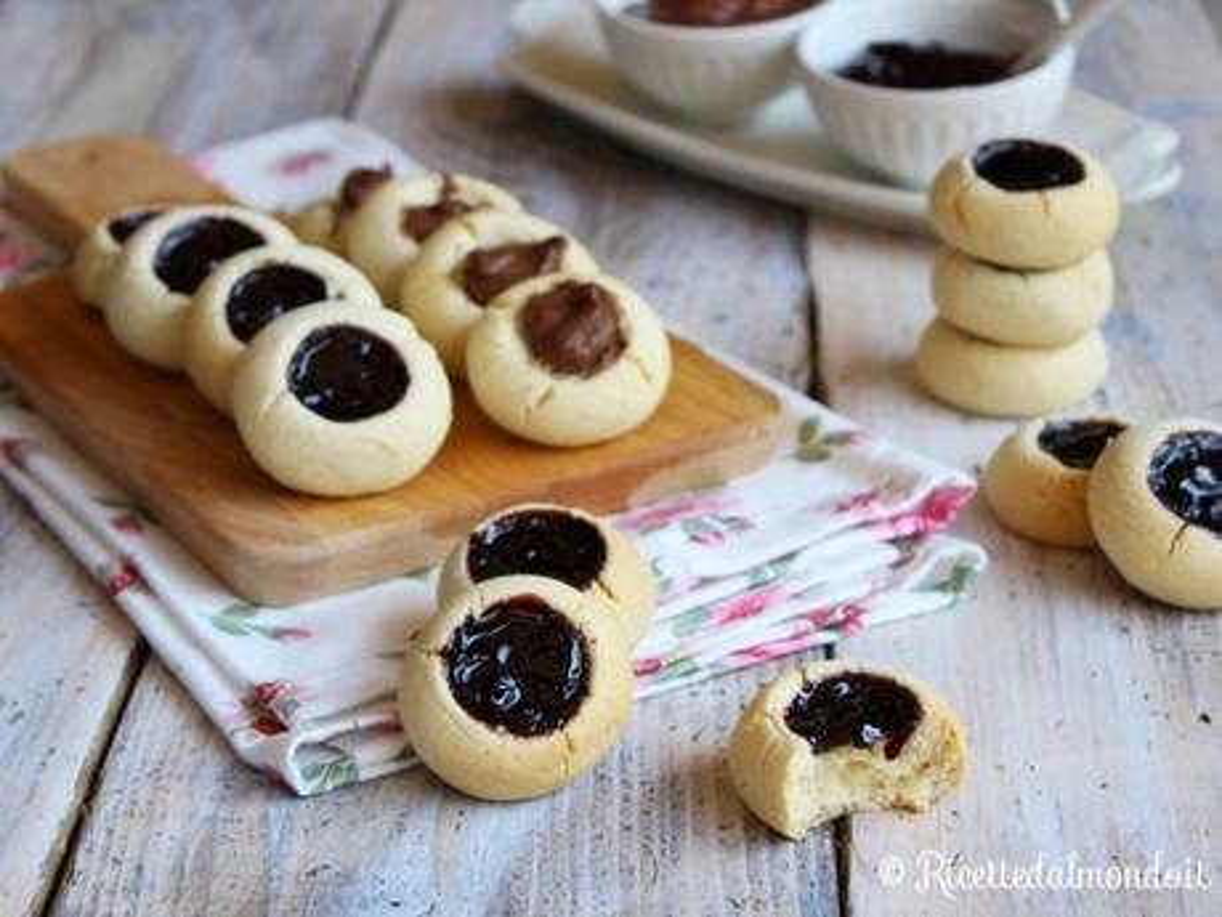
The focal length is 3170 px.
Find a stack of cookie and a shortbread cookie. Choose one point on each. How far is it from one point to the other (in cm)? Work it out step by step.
Stack of cookie: pixel (1018, 280), depth ≈ 72.0 cm
Shortbread cookie: pixel (843, 745), depth ≈ 61.5 cm
Difference in the image plane ≈ 10.7 cm
Depth difference = 72.0 − 61.5 = 10.5 cm
Straight-line distance = √(difference in the image plane² + depth difference²) = √(10.7² + 10.5²) = 15.0 cm
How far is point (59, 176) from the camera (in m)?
0.83
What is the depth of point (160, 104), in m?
0.91
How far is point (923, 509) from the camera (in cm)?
69.6
